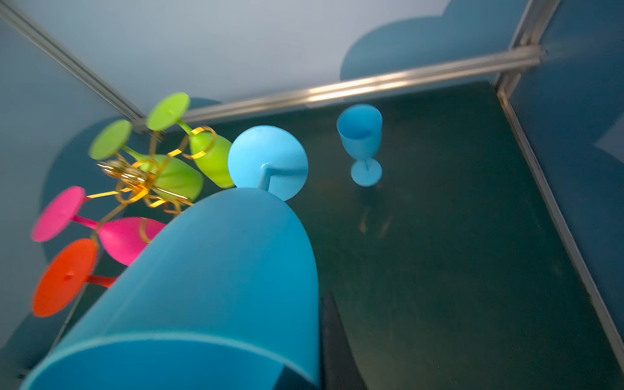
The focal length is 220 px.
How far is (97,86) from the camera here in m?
0.711

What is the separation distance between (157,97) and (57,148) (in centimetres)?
30.1

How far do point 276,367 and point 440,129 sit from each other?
585mm

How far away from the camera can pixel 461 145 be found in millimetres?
504

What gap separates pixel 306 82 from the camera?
658 millimetres

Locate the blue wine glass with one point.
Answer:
(202, 287)

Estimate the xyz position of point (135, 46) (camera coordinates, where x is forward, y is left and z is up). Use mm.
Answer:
(611, 501, 345)

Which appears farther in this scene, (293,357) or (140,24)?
(140,24)

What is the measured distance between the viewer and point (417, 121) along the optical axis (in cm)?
56.9

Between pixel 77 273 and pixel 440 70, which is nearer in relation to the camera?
pixel 77 273

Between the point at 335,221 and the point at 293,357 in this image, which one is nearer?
the point at 293,357

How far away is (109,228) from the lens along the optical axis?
34.8 cm

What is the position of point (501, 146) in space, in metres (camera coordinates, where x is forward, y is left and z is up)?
(0.476, -0.407, 0.066)

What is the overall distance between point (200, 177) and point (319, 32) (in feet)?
1.415

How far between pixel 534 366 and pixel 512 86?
56.8 cm

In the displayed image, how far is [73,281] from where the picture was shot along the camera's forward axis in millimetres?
236

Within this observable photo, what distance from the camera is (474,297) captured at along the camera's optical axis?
14.69 inches

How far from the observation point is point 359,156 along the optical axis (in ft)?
1.434
